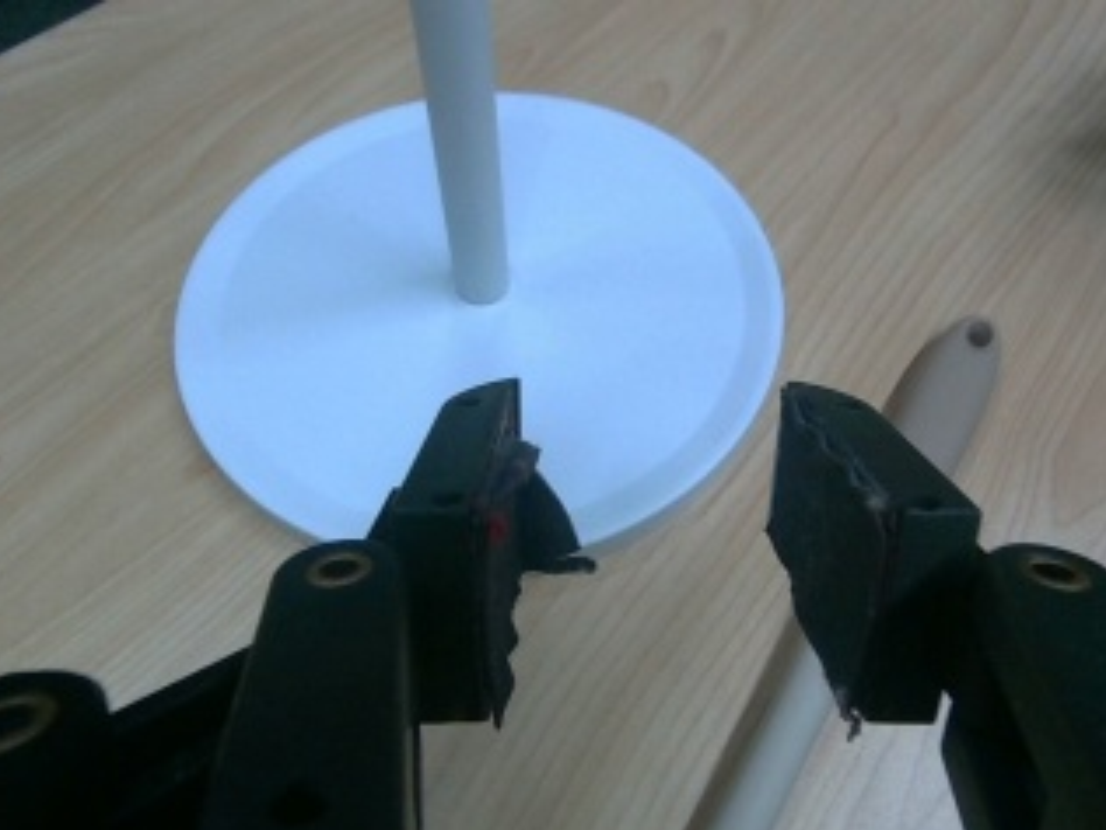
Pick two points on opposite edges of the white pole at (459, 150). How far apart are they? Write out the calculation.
Physical size ≈ 1.7 cm
Opposite edges: (436, 153), (495, 147)
Apparent size = √((495 − 436)² + (153 − 147)²) = 59 px
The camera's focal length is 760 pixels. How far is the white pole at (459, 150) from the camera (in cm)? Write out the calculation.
Distance from the camera = focal length × physical size / apparent size = 760 × 1.7 / 59 = 21.9 cm
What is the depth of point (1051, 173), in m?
0.317
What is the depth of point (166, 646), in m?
0.214
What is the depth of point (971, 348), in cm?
25.1
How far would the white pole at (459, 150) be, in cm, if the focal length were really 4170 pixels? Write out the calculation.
Distance from the camera = focal length × physical size / apparent size = 4170 × 1.7 / 59 = 120.2 cm
